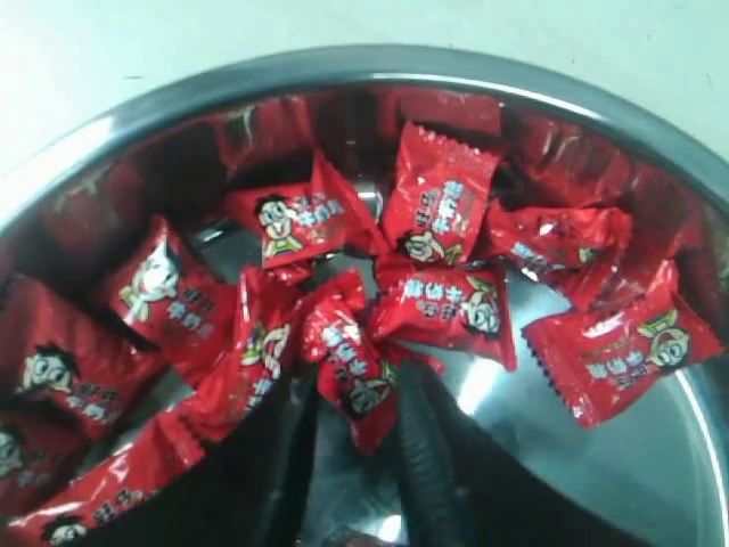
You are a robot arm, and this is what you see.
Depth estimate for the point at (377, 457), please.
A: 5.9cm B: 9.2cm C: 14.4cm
C: 14.4cm
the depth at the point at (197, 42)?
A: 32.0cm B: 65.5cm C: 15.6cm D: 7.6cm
C: 15.6cm
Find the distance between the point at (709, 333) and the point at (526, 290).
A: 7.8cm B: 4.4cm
B: 4.4cm
